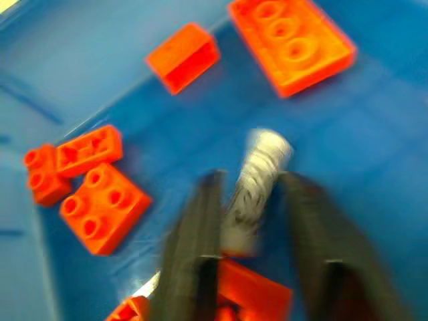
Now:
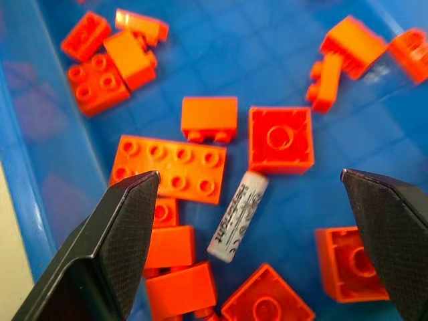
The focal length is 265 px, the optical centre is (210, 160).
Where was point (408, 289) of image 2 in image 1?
on the gripper
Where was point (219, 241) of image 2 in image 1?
moved
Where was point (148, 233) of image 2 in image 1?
on the gripper
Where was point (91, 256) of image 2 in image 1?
on the gripper
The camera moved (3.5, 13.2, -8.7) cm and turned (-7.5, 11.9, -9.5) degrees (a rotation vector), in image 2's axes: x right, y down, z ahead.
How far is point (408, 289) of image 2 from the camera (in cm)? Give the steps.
Same point in image 1: it moves with the camera, so can't triangulate
Depth: about 6.7 cm
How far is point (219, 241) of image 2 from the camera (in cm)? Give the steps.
Same point in image 1: it moved, so can't triangulate
Depth: about 13.1 cm
